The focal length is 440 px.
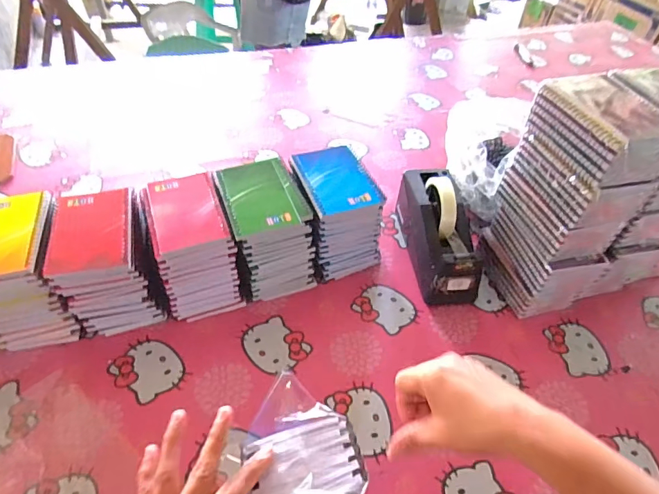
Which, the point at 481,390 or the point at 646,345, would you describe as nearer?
the point at 481,390

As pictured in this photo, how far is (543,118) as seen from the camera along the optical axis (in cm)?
50.8

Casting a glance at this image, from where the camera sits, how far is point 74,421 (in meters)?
0.493

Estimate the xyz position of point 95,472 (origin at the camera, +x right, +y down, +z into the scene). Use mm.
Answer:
(-246, 237, 458)

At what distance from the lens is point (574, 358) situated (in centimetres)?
58.1

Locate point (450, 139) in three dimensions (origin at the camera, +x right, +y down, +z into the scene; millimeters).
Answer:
(194, -173, 703)

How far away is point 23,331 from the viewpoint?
0.537 m

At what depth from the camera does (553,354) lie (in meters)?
0.584

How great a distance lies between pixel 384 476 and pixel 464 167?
45.1 centimetres

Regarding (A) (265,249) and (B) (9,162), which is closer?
(A) (265,249)

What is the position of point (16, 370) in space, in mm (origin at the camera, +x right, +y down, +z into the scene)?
(-377, 149, 527)

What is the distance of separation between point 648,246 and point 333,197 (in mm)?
420

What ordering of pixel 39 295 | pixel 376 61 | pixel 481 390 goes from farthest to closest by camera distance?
pixel 376 61, pixel 39 295, pixel 481 390

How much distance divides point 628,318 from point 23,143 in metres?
1.071

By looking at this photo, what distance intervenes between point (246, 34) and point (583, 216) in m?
1.672

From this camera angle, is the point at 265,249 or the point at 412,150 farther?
the point at 412,150

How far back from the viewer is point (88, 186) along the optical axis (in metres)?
0.756

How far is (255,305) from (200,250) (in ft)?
0.427

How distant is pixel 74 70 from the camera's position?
3.630 ft

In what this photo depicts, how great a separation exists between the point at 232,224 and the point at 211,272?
2.84 inches

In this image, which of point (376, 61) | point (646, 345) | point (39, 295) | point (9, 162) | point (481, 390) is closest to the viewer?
point (481, 390)

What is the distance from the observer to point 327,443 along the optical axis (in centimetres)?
36.6

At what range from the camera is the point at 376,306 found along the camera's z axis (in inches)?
24.46
